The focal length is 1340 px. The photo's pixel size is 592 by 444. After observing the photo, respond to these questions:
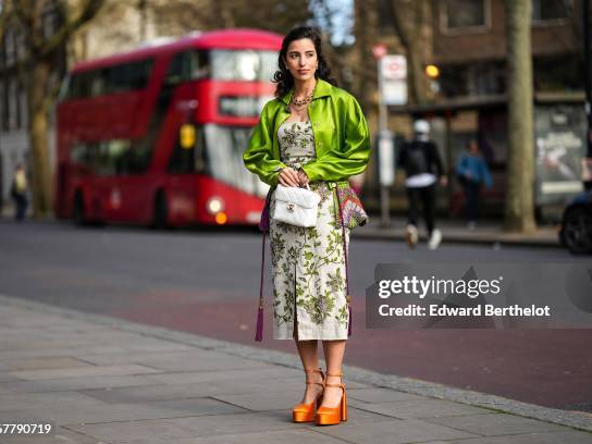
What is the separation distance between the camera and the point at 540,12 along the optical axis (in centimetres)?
4828

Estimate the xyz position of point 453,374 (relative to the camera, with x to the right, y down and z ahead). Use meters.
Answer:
(0.98, 0.95, 8.34)

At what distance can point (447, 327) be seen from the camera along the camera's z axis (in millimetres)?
6983

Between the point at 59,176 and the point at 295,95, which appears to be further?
the point at 59,176

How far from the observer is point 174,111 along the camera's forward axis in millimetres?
30865

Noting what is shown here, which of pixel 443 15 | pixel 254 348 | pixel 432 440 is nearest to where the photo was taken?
pixel 432 440

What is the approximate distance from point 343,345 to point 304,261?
17.9 inches

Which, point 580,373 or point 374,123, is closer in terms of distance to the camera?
point 580,373

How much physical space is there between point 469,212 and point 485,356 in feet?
61.7

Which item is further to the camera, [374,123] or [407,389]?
[374,123]

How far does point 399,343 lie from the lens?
10.1m

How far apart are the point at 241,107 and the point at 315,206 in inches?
938

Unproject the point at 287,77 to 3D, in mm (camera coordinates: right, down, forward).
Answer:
(-40, -704, 6540)

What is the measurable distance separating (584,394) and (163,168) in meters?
24.9

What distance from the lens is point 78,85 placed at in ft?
121

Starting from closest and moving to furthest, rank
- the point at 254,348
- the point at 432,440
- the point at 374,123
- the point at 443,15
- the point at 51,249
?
the point at 432,440 < the point at 254,348 < the point at 51,249 < the point at 443,15 < the point at 374,123

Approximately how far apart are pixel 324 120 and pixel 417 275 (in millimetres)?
976

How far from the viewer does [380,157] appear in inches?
1090

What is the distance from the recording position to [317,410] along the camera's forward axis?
6.30 m

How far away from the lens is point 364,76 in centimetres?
4030

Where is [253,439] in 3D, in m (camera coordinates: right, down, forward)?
(-0.19, 0.95, 5.83)

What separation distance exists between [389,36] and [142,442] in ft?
178

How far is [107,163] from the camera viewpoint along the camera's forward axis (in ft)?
115
